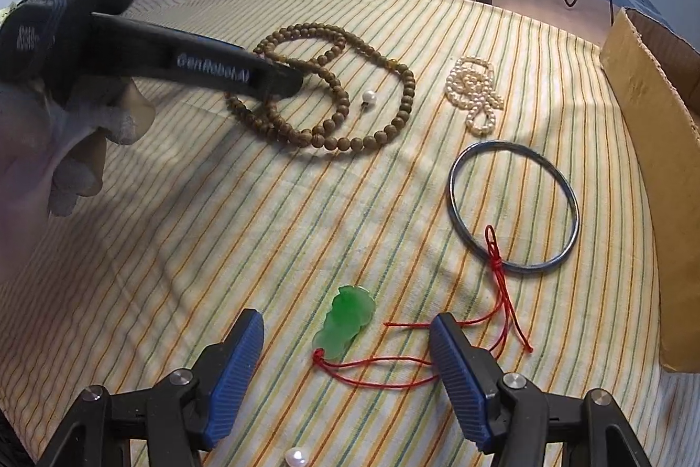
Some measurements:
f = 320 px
Operator: how far away is the green jade pendant at (353, 306) from the camera in this shot
Robot: Around 5 inches.
Operator: Determine whether the green jade pendant at (353, 306) is narrower than 1 inch.
Robot: Yes.
